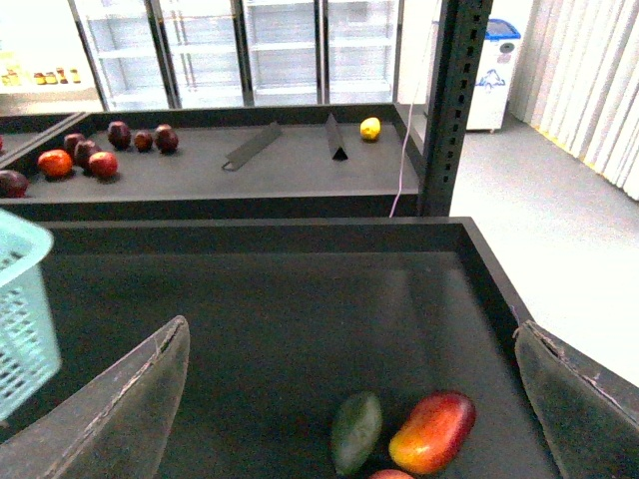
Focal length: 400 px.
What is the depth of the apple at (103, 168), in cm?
115.4
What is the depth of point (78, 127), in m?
1.398
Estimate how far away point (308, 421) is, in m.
0.507
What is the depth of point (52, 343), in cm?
48.1
